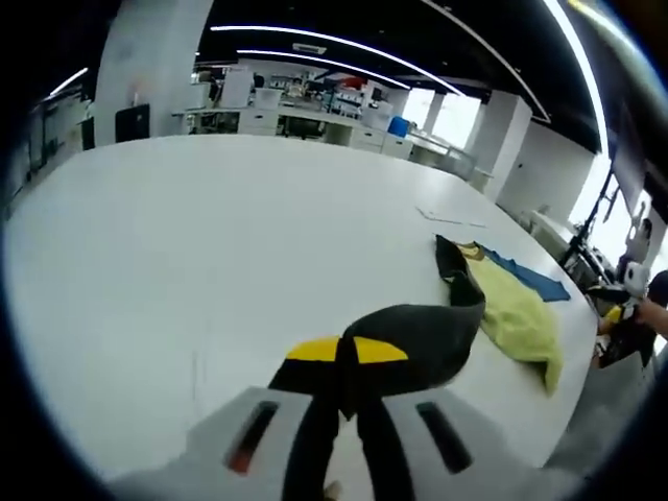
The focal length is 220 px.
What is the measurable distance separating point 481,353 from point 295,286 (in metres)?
0.265

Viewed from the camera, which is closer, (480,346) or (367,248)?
(480,346)

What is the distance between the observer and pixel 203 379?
13.8 cm

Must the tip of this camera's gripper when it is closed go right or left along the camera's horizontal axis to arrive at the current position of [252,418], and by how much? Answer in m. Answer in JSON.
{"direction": "left", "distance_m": 0.024}

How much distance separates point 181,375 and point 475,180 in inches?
174.14

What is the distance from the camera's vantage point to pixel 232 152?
59.0 cm

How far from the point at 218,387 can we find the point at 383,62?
747.6 centimetres

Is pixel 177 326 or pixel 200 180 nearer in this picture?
pixel 177 326

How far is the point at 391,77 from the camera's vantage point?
572.8cm

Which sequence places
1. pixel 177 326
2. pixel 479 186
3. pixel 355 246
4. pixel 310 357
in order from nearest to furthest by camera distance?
pixel 310 357
pixel 177 326
pixel 355 246
pixel 479 186

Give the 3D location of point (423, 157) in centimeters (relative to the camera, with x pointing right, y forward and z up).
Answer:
(126.3, 311.8, 139.4)

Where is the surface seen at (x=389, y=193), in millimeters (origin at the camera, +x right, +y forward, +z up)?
(130, 594, 145)

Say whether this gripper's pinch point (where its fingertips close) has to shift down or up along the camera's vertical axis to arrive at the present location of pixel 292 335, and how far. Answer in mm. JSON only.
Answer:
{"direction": "down", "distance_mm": 40}

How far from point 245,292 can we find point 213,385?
0.114 metres

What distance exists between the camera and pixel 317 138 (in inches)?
120.07

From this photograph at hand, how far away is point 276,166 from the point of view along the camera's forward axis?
0.562 meters

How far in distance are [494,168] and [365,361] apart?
188.48 inches

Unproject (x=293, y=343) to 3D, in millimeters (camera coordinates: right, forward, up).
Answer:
(-49, 197, -97)

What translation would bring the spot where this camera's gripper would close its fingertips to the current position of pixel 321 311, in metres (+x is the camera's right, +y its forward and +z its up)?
(-0.021, 0.114, -0.024)

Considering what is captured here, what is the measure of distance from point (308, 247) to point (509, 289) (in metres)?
0.411

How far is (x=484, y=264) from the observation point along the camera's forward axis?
408 mm

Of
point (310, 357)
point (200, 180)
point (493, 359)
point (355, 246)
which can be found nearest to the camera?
point (310, 357)

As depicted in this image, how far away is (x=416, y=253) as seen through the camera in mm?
383

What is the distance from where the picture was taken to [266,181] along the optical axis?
1.546 ft

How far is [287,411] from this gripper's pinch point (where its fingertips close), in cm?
7.6

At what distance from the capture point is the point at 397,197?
0.580 m

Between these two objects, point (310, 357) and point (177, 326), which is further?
point (177, 326)
